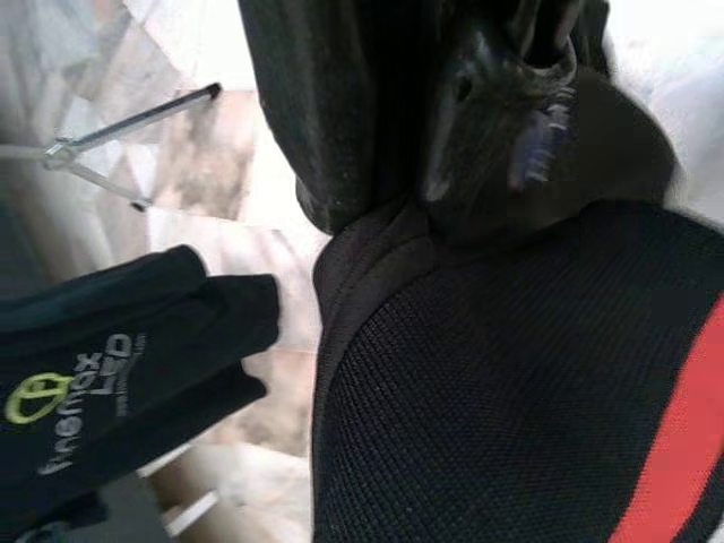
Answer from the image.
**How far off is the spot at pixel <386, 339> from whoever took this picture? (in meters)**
about 0.071 meters

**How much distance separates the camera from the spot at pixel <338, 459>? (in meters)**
about 0.068 meters

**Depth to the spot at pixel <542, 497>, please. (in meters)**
about 0.073 meters

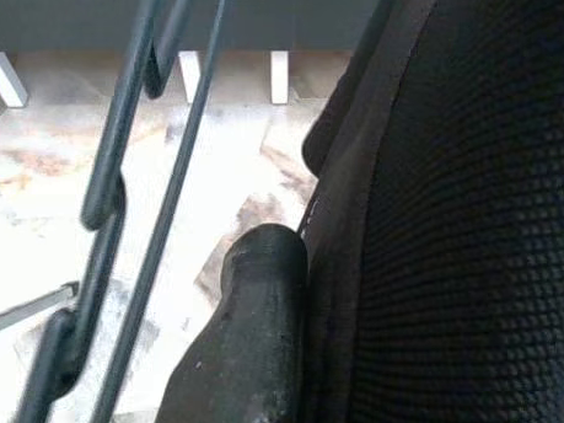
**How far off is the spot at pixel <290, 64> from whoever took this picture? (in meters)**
about 1.171 meters

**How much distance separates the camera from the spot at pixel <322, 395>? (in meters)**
about 0.064 meters

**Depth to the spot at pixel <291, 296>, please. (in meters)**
about 0.072 meters

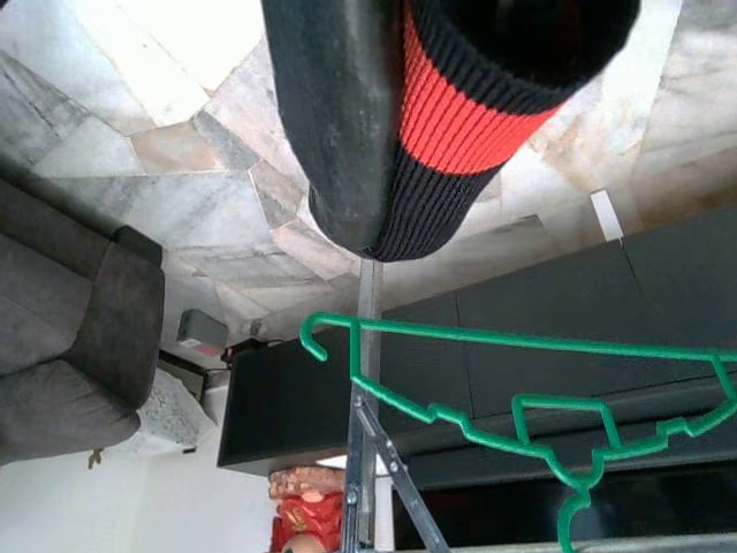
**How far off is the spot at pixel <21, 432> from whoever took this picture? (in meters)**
about 1.000 meters

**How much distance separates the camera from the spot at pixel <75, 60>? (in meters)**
about 0.822 meters

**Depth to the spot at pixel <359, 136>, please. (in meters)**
about 0.075 meters

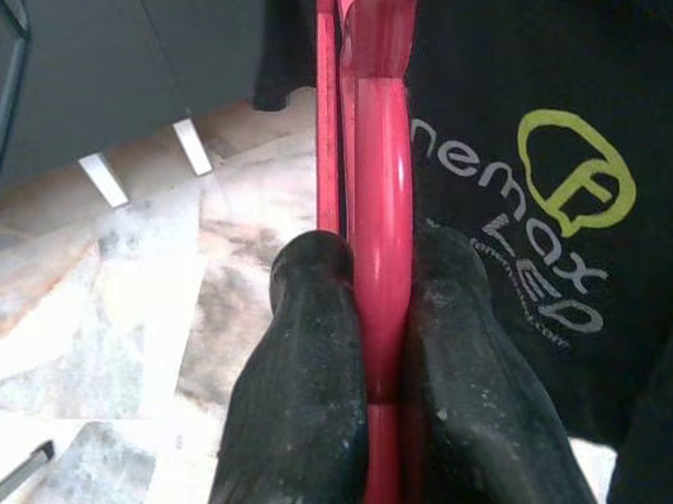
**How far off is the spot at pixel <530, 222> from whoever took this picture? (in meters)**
about 0.304 meters

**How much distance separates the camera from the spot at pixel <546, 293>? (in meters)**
about 0.332 meters

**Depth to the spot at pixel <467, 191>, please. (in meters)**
about 0.333 meters

